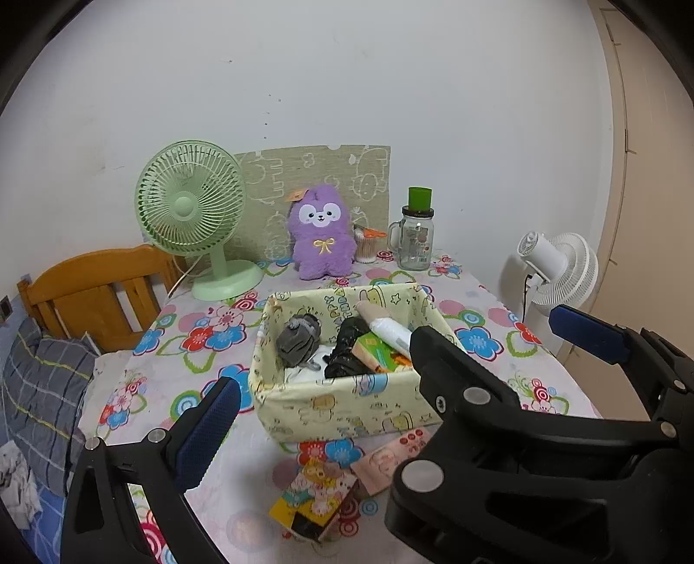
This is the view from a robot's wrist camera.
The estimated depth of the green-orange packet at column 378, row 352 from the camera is 27.6 centimetres.
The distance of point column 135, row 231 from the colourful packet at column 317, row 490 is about 75.3 centimetres.
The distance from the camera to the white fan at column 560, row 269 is 61.2 centimetres.
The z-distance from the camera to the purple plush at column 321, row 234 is 54.4 centimetres.
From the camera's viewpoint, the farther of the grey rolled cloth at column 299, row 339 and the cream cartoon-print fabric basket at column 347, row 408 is the grey rolled cloth.
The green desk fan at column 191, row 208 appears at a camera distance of 36.4 centimetres.
